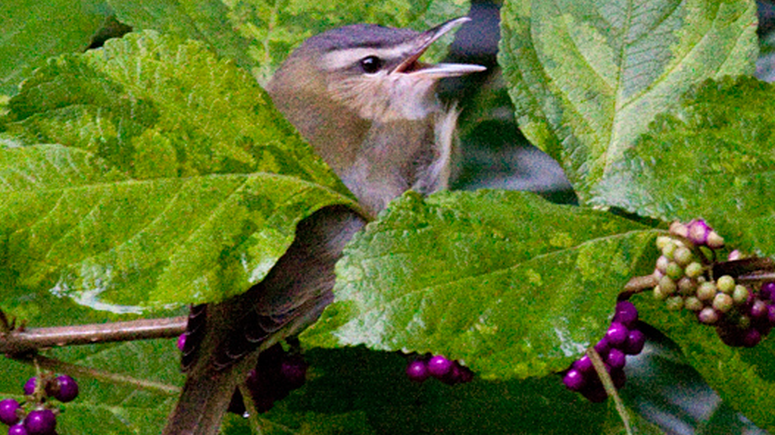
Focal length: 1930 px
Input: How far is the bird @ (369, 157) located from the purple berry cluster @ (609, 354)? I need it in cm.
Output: Around 15.2cm
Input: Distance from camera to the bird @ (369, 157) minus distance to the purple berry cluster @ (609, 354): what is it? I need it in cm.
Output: Around 13.2cm
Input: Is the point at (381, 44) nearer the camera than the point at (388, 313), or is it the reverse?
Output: The point at (388, 313)
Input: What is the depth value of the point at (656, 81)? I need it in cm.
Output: Around 41.4cm
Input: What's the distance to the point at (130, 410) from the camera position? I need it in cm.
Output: Around 46.0cm
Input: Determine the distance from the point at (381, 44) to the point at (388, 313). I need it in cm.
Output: Around 27.0cm
